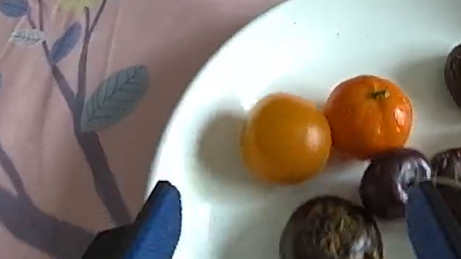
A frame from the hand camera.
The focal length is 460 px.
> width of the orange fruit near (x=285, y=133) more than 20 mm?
yes
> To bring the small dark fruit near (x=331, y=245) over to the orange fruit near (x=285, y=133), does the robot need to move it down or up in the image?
up
